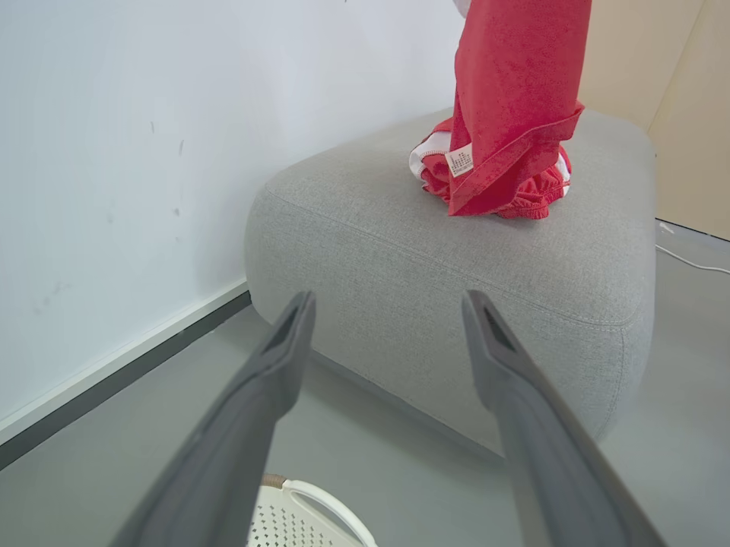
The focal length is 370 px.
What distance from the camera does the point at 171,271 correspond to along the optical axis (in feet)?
1.98

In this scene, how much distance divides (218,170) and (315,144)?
0.23m

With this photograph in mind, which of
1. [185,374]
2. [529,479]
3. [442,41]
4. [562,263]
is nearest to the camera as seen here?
[529,479]

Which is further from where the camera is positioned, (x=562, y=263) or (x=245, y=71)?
(x=245, y=71)

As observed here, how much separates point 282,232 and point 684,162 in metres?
1.42

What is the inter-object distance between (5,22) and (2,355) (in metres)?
0.37

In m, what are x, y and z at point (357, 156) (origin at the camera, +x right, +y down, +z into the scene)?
(-0.010, -0.179, 0.568)

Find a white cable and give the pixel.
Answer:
(728,275)

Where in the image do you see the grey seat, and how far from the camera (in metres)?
[469, 259], 0.402 metres

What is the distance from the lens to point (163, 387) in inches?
23.67

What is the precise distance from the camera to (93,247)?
493 mm

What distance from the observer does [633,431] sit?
57.7 centimetres

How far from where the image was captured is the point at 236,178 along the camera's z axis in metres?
0.64

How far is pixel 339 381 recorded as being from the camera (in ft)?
2.07

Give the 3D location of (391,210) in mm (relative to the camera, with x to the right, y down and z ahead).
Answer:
(33, -78, 456)

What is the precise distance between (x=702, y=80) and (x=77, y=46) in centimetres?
156.1

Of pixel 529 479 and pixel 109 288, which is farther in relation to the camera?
pixel 109 288

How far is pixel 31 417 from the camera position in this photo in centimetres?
48.5

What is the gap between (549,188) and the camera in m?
0.44
